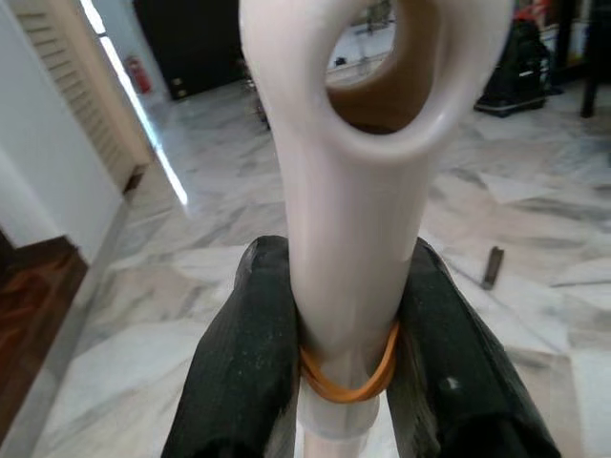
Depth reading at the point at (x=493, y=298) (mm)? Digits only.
1047
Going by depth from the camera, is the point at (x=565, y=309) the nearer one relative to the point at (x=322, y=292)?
no
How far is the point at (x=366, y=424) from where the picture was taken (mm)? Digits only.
109
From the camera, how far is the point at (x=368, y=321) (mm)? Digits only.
66
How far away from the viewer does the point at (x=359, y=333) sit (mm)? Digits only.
67
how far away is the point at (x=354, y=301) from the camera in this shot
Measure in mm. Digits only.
63
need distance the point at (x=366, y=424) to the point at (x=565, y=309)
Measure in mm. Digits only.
1082
